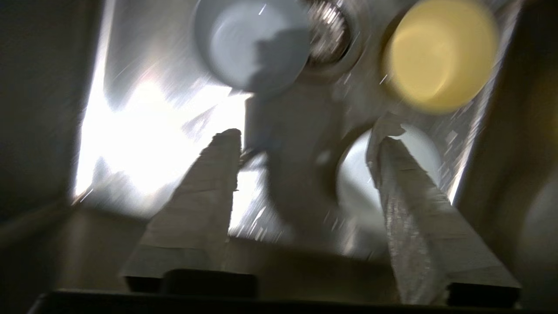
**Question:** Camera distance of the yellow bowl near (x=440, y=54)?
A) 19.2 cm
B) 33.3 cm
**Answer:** B

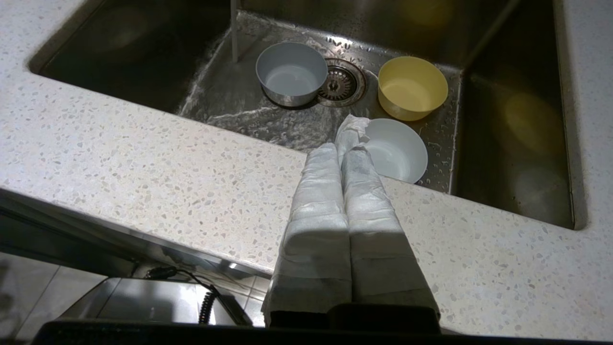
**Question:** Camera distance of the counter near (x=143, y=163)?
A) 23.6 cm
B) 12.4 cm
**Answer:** A

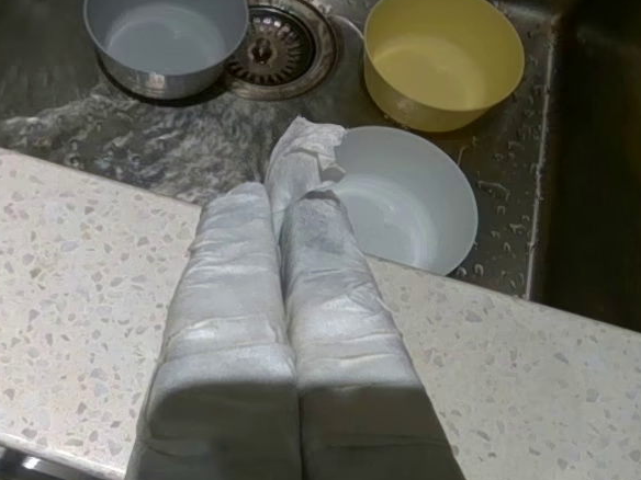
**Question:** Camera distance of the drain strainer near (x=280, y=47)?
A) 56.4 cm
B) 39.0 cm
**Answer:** A

